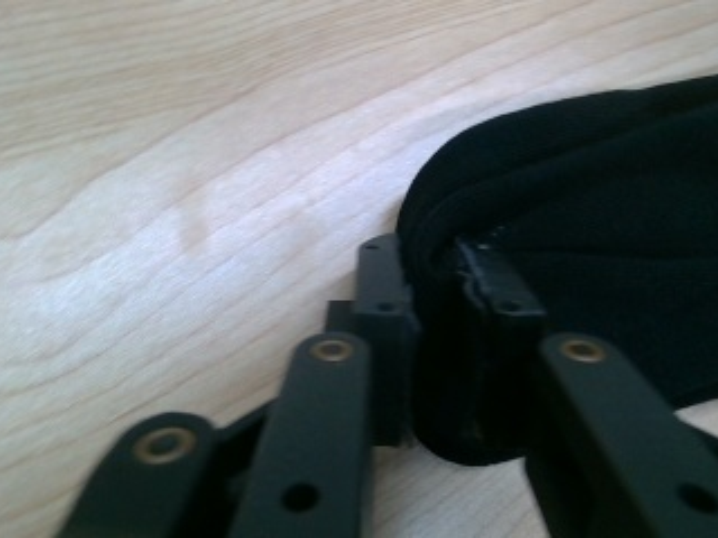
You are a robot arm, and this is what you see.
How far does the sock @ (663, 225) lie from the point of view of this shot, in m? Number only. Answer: 0.111
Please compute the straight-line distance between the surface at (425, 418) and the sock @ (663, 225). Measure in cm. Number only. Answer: 7.3
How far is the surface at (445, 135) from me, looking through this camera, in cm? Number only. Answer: 12.0
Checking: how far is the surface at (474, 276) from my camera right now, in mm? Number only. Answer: 86
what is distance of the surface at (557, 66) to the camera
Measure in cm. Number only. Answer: 13.4
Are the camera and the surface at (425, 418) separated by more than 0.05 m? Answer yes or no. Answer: yes
